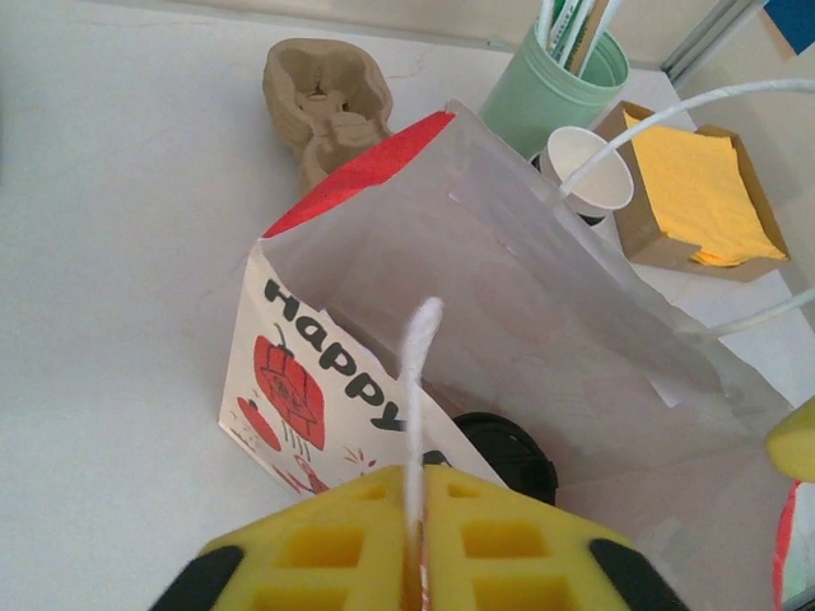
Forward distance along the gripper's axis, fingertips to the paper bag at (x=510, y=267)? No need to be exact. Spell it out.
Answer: seventeen centimetres
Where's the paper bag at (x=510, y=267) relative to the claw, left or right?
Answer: right
